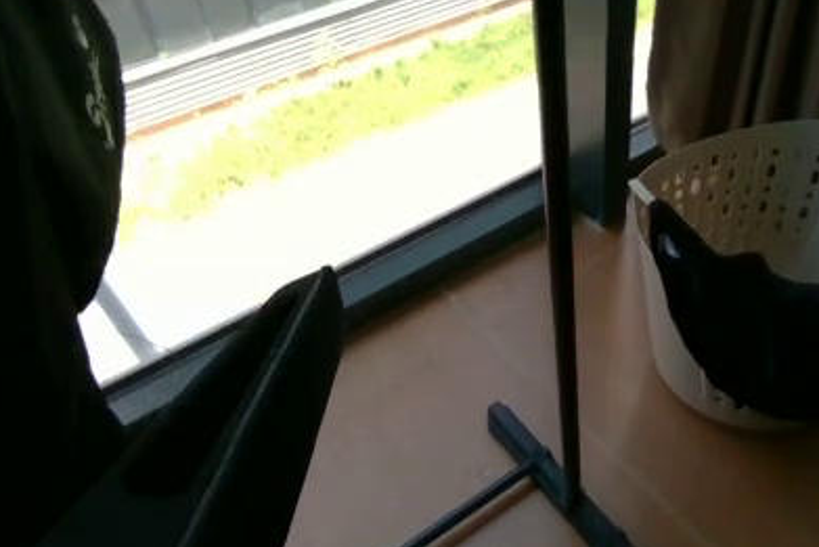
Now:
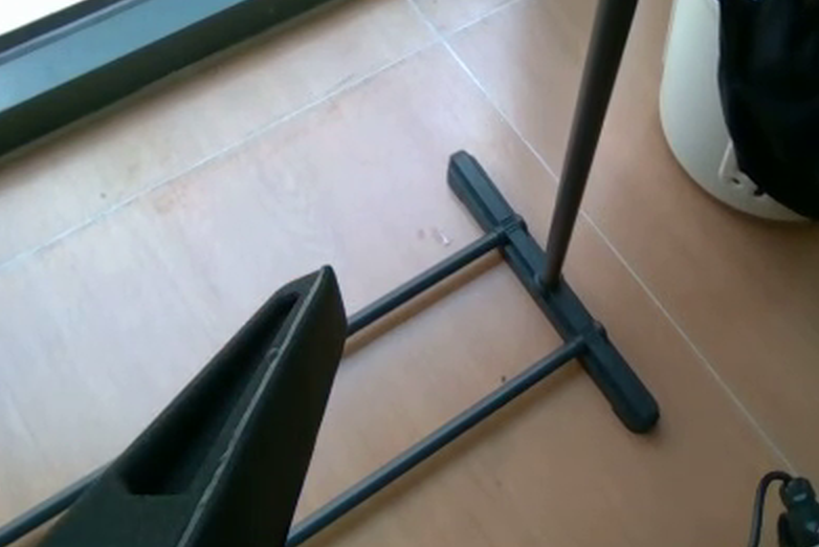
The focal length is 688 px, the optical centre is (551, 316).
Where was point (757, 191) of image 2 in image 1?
[736, 404]
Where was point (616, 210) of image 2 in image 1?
[627, 438]
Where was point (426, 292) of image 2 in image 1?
[472, 518]
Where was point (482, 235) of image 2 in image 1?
[516, 466]
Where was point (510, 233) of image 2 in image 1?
[539, 462]
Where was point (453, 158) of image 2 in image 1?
[490, 408]
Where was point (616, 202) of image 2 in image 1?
[627, 431]
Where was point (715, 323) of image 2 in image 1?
[723, 523]
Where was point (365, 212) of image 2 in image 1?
[422, 458]
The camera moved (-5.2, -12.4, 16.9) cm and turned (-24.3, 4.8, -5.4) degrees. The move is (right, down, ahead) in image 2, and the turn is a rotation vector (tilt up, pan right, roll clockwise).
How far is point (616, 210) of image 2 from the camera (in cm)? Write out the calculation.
In image 1: (627, 438)
Lens distortion: small
Without the rotation = (627, 438) rotated by (24.3, -4.8, 5.4) degrees = (571, 146)
Disparity in y = 146 - 210 = -64 px
Pixels from centre = 146 - 316 = -170 px
Depth = (focal length × move down - pixels from centre × move ahead) / disparity = (688 × (-12.4) - (-170) × 16.9) / (-64) = (-8531.2 - (-2873)) / (-64) = -5658.2 / (-64) = 88.4 cm
